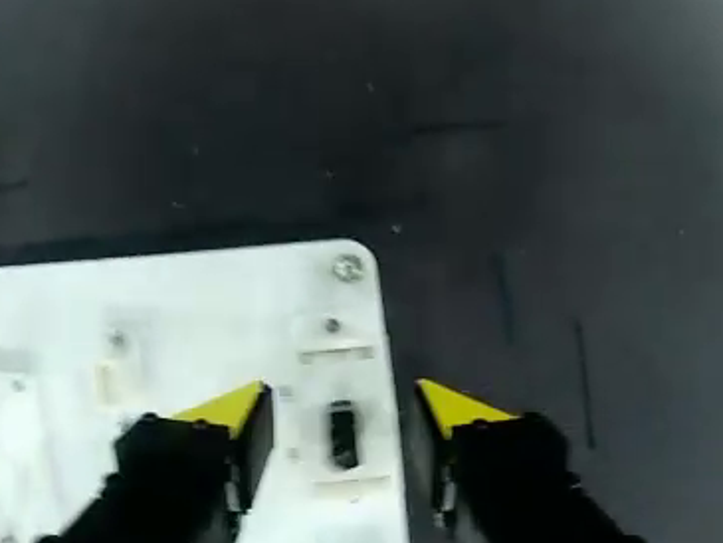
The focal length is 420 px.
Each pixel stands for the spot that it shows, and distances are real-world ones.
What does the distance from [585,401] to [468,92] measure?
14.0 centimetres

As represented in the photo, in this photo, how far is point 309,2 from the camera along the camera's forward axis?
0.171 m

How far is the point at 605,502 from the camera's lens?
0.139m

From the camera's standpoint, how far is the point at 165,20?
0.541 feet

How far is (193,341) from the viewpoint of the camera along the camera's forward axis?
13.8cm

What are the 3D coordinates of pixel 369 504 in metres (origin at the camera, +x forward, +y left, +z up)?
(0.129, -0.003, -0.080)

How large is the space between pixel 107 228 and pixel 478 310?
5.82 inches

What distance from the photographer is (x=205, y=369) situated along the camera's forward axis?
0.136 metres

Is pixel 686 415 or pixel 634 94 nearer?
pixel 686 415

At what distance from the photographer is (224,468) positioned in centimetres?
6.9

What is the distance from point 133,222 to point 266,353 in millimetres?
74

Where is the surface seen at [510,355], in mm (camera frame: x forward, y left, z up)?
(148, -55, -32)

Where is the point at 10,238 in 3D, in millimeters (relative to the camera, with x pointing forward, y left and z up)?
(141, 159, 11)

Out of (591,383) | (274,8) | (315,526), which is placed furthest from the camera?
(274,8)

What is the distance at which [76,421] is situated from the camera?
128 millimetres

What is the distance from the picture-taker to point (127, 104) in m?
0.156

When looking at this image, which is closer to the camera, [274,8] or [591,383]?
[591,383]

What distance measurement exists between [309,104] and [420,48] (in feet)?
0.193

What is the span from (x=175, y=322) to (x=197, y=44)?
126 millimetres

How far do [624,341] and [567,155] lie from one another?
3.37 inches

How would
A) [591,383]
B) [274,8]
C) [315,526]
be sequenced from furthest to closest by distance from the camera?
1. [274,8]
2. [591,383]
3. [315,526]

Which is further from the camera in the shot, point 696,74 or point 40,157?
point 696,74

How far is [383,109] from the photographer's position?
0.163 meters
